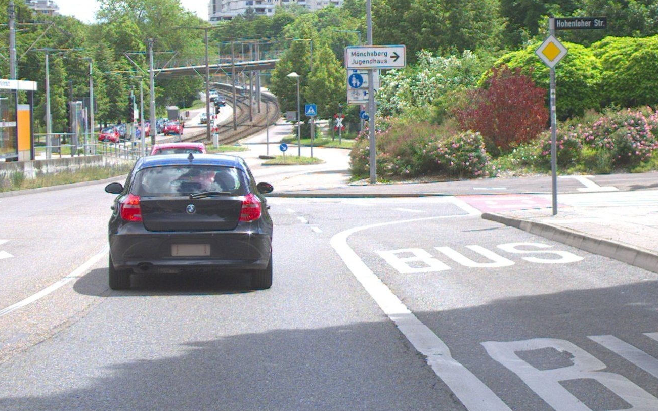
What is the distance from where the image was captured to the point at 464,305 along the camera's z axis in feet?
53.5

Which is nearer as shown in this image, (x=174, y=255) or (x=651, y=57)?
(x=174, y=255)

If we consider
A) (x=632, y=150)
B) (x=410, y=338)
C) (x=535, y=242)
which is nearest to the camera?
(x=410, y=338)

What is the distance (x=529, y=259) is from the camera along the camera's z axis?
20697mm

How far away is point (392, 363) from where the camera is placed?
39.9ft

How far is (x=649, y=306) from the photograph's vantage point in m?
15.1

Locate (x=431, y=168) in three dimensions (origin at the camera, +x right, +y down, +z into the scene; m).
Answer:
(2.75, -0.99, 46.86)

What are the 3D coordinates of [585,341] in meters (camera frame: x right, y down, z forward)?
(1.93, 1.01, 13.04)

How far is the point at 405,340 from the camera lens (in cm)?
1338

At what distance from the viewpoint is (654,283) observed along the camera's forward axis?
17091 mm

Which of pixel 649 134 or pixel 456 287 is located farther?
pixel 649 134

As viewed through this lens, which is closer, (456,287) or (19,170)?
(456,287)

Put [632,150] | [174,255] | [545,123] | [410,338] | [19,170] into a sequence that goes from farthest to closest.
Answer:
[19,170] > [545,123] > [632,150] > [174,255] > [410,338]

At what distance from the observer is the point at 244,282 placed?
18785 mm

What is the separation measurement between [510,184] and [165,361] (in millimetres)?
29977

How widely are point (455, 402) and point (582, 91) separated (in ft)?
154

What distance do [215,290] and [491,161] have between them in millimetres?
28204

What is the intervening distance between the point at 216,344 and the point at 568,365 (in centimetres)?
291

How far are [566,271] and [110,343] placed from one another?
23.0 feet

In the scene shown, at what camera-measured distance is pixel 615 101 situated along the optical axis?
56941 mm

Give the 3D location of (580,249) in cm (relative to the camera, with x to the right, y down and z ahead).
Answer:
(318, 55, 2203)

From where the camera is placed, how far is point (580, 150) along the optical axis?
1815 inches

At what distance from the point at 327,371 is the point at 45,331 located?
3280 mm
